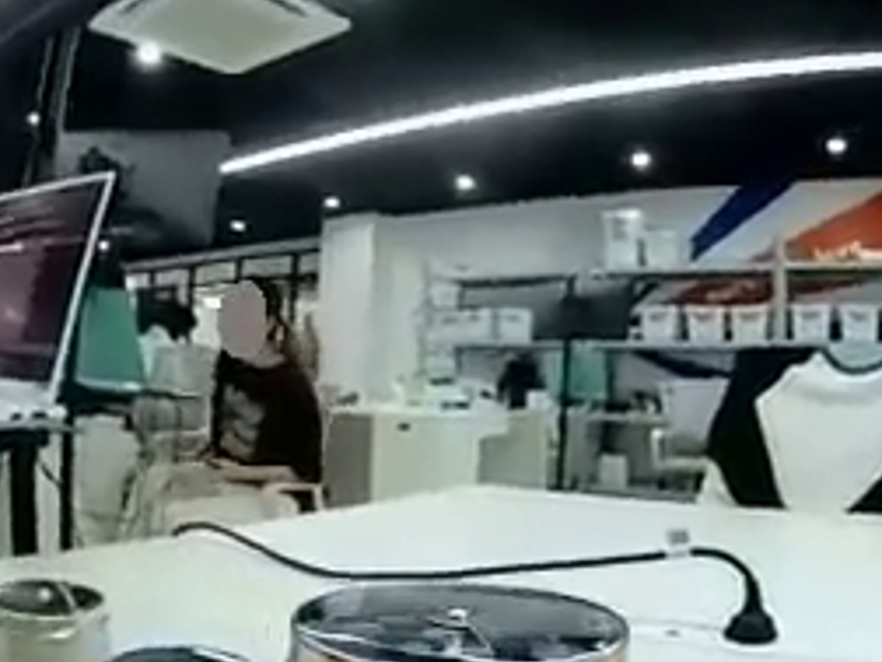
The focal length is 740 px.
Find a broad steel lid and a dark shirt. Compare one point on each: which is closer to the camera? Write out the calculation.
Broad steel lid: pixel (467, 660), depth ≈ 9.5 cm
Dark shirt: pixel (264, 404), depth ≈ 230.2 cm
Comparison: 9.5 < 230.2
Closer: broad steel lid
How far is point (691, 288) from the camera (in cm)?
528.3
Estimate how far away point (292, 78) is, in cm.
436.2
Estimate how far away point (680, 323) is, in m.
5.240
